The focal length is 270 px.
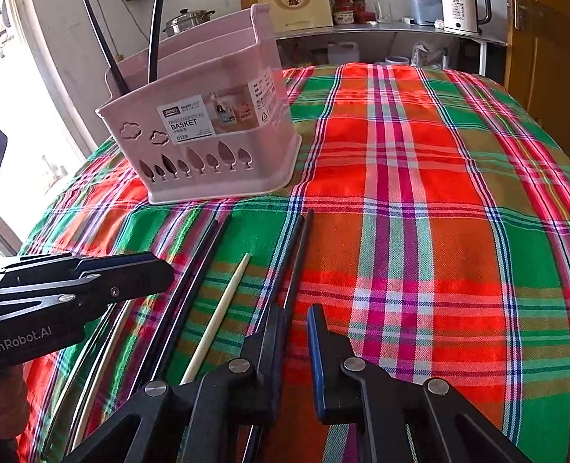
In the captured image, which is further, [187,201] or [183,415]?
[187,201]

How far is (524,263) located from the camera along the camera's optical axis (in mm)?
113

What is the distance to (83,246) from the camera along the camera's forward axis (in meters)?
0.225

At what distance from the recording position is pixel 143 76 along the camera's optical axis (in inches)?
7.34

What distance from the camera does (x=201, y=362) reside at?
126 mm

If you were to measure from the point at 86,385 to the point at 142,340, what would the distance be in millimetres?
61

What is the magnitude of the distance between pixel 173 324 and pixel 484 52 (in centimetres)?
123.9

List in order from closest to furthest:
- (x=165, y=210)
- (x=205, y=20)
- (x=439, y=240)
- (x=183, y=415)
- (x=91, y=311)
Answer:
(x=183, y=415) → (x=91, y=311) → (x=439, y=240) → (x=165, y=210) → (x=205, y=20)

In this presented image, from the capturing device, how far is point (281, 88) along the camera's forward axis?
0.674ft

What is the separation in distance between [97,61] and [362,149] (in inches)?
58.25

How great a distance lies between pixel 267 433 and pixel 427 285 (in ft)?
0.353

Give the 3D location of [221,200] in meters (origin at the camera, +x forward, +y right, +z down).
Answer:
(0.215, -0.051, -0.025)

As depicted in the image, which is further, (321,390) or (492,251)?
(492,251)

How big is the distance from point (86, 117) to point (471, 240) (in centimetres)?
150.0

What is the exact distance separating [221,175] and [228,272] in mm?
84

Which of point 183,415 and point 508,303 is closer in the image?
point 183,415

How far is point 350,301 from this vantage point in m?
0.132

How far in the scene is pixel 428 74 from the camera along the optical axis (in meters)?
0.338

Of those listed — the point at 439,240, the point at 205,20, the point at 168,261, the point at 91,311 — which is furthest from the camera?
the point at 205,20

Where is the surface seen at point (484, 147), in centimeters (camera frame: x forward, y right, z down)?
(19.0, 18.1, -8.0)

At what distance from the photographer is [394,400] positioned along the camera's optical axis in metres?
0.059

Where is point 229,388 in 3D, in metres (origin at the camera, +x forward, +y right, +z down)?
(0.066, -0.016, 0.044)

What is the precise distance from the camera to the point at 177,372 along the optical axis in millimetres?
125
